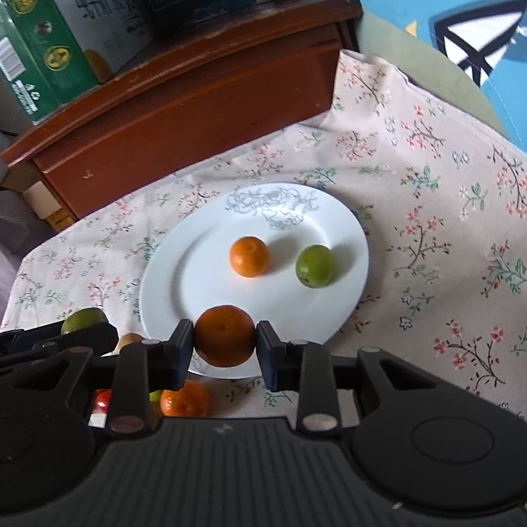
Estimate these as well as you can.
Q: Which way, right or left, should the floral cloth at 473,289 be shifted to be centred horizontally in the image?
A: left
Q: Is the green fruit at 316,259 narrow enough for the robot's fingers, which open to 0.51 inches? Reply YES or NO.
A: NO
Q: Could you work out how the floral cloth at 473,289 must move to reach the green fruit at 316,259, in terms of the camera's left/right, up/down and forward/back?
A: left: 4 inches / up: 1 inch / forward: 2 inches
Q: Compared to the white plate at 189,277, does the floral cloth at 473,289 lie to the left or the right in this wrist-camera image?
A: right
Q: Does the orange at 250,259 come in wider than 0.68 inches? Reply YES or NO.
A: YES
